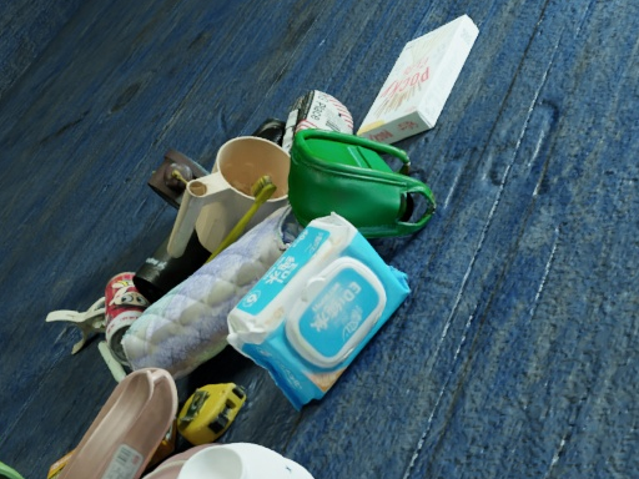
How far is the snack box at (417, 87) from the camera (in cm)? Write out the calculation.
Edge pixels: (462, 15), (389, 144)
Actual size parallel to the image plane ≈ 15.2 cm
Size in the image = √((462 − 389)² + (144 − 15)²) = 148 px
Focal length ≈ 1150 px
Distance = focal length × actual size / size in the image = 1150 × 15.2 / 148 = 118.1 cm
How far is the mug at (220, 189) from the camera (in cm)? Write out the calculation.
Edge pixels: (166, 242), (289, 166)
Actual size parallel to the image plane ≈ 14.4 cm
Size in the image = √((289 − 166)² + (242 − 166)²) = 145 px
Distance = focal length × actual size / size in the image = 1150 × 14.4 / 145 = 114.2 cm
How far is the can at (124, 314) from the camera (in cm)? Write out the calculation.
Edge pixels: (134, 273), (110, 351)
Actual size parallel to the image plane ≈ 8.9 cm
Size in the image = √((134 − 110)² + (351 − 273)²) = 82 px
Distance = focal length × actual size / size in the image = 1150 × 8.9 / 82 = 124.8 cm
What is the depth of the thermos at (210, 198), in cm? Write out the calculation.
Edge pixels: (134, 275), (287, 161)
Actual size parallel to the image plane ≈ 21.0 cm
Size in the image = √((287 − 134)² + (275 − 161)²) = 191 px
Distance = focal length × actual size / size in the image = 1150 × 21.0 / 191 = 126.4 cm
